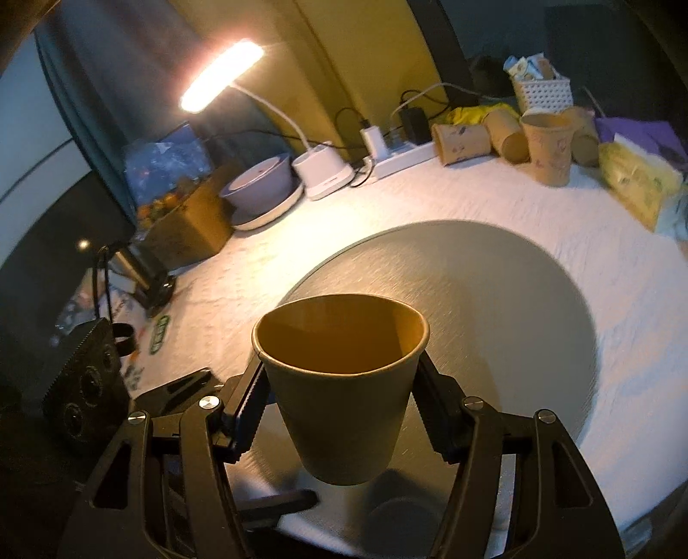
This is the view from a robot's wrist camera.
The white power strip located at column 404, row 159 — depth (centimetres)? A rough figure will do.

I'd estimate 42 cm.

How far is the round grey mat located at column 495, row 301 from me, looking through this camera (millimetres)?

Around 189 mm.

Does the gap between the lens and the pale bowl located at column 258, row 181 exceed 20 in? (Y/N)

N

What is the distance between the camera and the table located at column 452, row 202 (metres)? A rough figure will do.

About 0.31 m.

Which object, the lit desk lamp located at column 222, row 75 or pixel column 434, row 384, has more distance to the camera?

That's the lit desk lamp located at column 222, row 75.

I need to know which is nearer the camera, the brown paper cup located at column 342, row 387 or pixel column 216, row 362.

The nearer one is the brown paper cup located at column 342, row 387.

